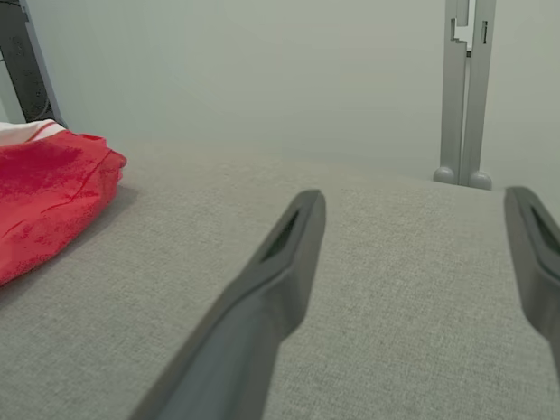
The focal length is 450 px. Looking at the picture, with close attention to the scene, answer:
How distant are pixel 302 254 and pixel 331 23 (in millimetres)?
754

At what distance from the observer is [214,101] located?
99.7cm

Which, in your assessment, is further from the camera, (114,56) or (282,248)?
(114,56)

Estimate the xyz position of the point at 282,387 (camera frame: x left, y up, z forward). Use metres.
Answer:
(-0.003, -0.100, 0.268)

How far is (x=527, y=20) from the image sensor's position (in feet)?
1.914

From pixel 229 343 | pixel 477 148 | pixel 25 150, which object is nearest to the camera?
pixel 229 343

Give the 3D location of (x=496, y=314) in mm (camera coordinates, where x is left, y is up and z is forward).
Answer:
(-141, -71, 278)

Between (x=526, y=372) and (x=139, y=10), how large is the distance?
1.003m

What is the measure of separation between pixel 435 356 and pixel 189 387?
22.6 cm

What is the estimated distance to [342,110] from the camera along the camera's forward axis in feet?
2.741

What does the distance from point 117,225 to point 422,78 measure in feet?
1.702

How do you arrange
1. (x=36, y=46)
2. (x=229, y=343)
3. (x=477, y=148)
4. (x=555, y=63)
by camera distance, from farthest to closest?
1. (x=36, y=46)
2. (x=477, y=148)
3. (x=555, y=63)
4. (x=229, y=343)

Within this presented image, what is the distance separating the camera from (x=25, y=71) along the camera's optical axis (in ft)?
4.071

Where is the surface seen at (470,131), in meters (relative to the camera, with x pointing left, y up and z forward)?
(-0.323, 0.133, 0.715)

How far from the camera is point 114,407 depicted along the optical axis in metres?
0.284

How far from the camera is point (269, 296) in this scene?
0.086m

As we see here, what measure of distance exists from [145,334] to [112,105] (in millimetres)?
963

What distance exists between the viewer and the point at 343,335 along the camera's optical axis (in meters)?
0.289

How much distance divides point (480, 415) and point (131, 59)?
104.3 centimetres

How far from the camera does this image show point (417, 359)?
10.29 inches

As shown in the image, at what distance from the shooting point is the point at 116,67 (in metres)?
1.105

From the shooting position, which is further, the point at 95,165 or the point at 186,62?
the point at 186,62

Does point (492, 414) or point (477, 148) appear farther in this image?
point (477, 148)
